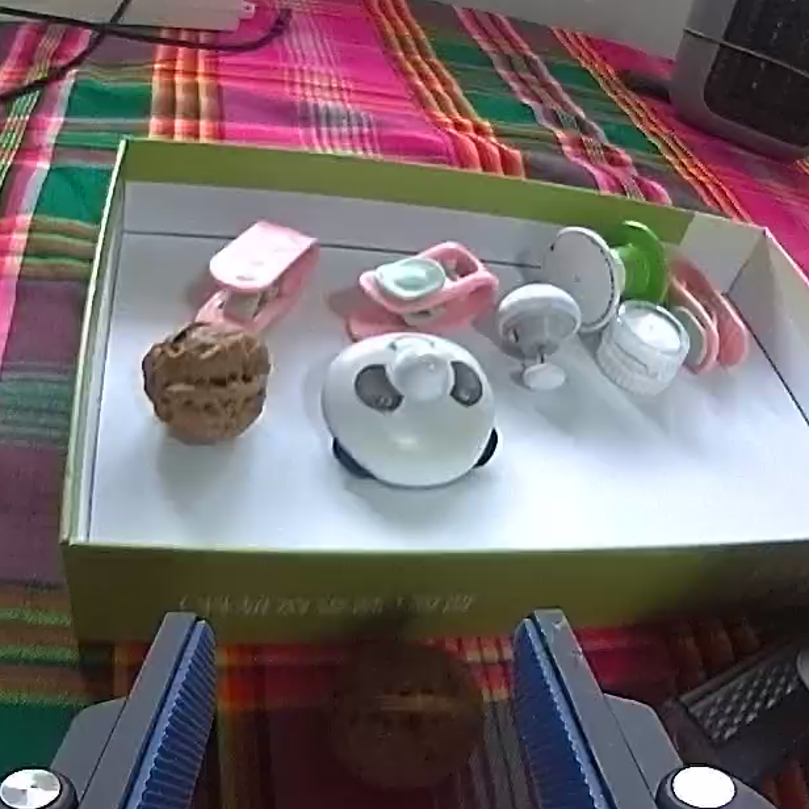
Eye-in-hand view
Which would be the incorrect pick if the instruction was 'take the one on the left in this view', the panda-faced toy or the walnut? Answer: The panda-faced toy
If the panda-faced toy and the walnut swapped places, on which side of the panda-faced toy would the walnut then be in the image, right or left? Answer: Right
Pushing it away from the image centre, which direction does the pink clip go: right or left? Answer: Left
